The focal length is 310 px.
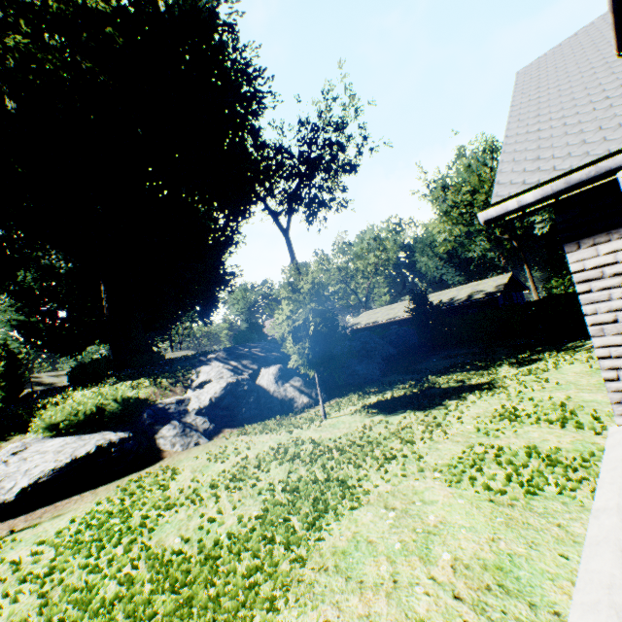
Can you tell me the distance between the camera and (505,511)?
3.56 meters

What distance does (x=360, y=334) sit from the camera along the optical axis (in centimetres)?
2250

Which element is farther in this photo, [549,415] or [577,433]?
[549,415]

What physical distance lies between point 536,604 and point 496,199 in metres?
3.81

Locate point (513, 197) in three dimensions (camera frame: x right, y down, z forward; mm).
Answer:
(2298, -1284, 3527)

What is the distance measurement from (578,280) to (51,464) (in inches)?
433

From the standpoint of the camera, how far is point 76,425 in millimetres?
9141

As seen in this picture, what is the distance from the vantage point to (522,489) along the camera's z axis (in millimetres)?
3889

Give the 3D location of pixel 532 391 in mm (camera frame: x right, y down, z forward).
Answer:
(5463, 1981, 7684)

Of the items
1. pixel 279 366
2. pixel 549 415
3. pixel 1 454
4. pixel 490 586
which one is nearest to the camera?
pixel 490 586

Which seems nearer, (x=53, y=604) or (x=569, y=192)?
(x=569, y=192)

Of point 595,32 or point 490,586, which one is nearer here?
point 490,586

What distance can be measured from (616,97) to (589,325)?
2.72 m

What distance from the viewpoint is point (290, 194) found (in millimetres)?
22828

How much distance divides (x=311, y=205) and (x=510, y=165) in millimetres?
19590

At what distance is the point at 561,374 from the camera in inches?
336

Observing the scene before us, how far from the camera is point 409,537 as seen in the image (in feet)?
11.2

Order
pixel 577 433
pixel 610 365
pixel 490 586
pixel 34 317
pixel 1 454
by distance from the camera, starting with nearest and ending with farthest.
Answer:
pixel 490 586 → pixel 610 365 → pixel 577 433 → pixel 1 454 → pixel 34 317

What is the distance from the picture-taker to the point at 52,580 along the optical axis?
13.5ft

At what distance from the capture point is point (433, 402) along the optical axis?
912 centimetres

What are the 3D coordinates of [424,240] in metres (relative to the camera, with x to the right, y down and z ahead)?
(27.05, -16.84, 74.31)

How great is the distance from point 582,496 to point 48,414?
12723 millimetres

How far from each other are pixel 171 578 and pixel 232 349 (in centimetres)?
1091
